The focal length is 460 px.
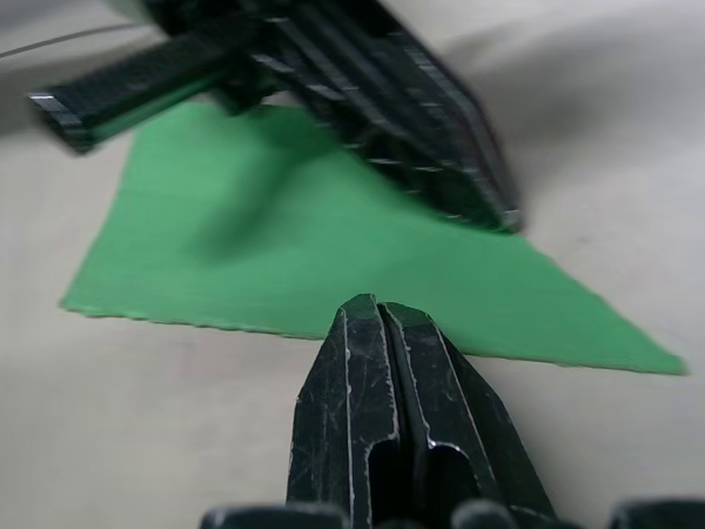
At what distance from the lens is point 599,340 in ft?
0.320

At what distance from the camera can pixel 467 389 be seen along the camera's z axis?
6.8 cm

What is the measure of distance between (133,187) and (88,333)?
4.6 centimetres

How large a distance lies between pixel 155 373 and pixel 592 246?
0.351 feet

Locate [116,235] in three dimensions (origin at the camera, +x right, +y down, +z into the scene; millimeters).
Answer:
(-66, -8, 127)

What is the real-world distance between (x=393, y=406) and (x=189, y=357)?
0.060 m

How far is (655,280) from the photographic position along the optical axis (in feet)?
0.340

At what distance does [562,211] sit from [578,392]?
0.156 feet

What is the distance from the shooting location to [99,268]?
0.121 meters

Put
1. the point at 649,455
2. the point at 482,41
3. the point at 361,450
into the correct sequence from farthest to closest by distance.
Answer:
1. the point at 482,41
2. the point at 649,455
3. the point at 361,450

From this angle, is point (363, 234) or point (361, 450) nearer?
point (361, 450)

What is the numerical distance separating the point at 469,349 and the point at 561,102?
0.085 meters

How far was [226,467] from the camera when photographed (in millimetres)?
92

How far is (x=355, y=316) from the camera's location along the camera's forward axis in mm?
81

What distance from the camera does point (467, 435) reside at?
0.200 feet

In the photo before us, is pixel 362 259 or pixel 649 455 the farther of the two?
pixel 362 259

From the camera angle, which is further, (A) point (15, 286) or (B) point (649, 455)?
(A) point (15, 286)

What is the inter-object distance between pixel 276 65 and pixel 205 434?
0.083 meters

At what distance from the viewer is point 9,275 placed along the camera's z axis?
0.408 feet

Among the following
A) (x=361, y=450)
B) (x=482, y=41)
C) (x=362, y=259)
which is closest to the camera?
(x=361, y=450)

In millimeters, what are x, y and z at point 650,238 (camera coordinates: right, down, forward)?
(71, -6, 110)

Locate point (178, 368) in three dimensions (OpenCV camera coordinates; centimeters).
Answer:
(-4.0, 2.4, 10.4)

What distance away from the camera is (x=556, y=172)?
0.124m
